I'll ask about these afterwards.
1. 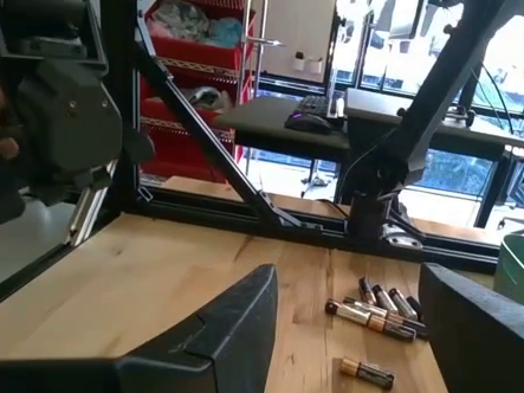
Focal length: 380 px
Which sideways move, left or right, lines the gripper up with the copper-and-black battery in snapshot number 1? right
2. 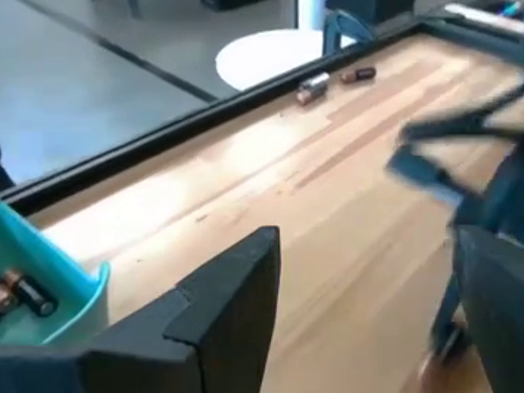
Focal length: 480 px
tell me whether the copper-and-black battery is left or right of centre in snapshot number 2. left
